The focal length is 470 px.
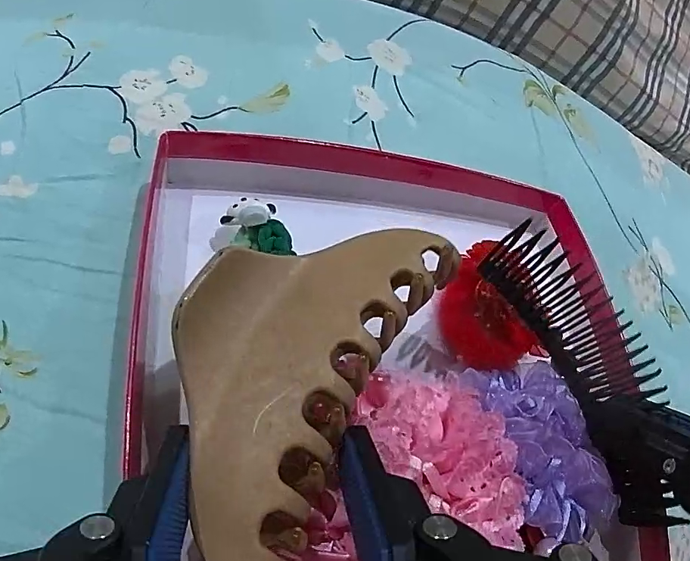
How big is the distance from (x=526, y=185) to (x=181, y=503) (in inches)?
8.69

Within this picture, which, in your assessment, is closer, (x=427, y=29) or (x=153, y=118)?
(x=153, y=118)

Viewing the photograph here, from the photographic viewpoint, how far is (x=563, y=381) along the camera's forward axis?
0.544ft

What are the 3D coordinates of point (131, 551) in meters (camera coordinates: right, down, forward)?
(-0.035, 0.046, 0.063)

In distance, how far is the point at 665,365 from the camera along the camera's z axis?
255 mm

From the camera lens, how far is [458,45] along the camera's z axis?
28.1 centimetres

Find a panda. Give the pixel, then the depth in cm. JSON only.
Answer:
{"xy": [259, 228], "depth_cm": 18.1}

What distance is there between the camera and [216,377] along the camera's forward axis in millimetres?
101

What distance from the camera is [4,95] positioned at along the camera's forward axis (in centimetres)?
16.8

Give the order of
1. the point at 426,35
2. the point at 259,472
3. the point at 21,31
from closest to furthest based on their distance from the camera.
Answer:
the point at 259,472 → the point at 21,31 → the point at 426,35

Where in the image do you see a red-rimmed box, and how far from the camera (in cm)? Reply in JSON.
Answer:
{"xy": [140, 307], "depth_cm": 13.2}

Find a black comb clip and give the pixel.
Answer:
(577,353)

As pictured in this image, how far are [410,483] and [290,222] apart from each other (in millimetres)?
130

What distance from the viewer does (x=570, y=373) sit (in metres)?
0.17

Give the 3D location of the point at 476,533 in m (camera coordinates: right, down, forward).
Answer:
(0.025, 0.044, 0.072)

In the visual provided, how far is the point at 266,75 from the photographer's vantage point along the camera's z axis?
0.733ft

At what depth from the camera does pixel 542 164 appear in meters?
0.27

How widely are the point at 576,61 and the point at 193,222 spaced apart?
33.3cm

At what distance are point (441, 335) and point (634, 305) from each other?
0.17 m

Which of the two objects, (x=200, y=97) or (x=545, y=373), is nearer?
(x=545, y=373)
